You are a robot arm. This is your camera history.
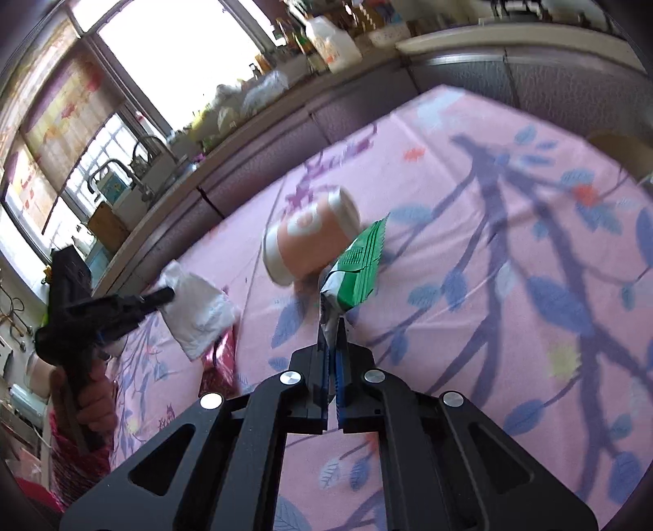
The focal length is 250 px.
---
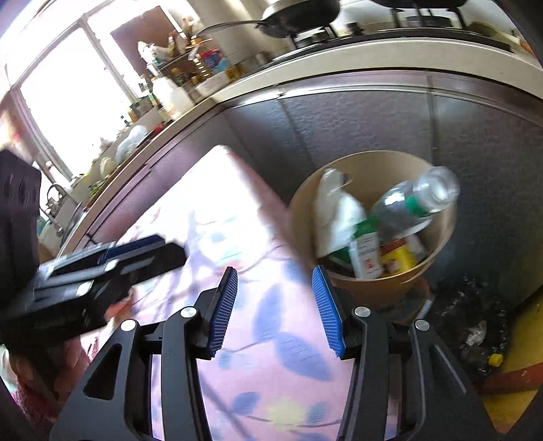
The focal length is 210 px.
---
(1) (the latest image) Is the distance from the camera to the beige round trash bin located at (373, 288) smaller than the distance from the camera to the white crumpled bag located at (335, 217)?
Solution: yes
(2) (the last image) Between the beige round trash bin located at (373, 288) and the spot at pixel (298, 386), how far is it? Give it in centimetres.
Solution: 11.8 centimeters
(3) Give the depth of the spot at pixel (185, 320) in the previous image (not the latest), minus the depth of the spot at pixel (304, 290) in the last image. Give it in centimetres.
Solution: 8.7 centimeters
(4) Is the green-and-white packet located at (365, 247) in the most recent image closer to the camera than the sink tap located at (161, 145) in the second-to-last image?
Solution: yes
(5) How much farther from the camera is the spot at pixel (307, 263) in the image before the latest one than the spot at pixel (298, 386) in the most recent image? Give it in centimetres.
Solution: 9.4 centimeters
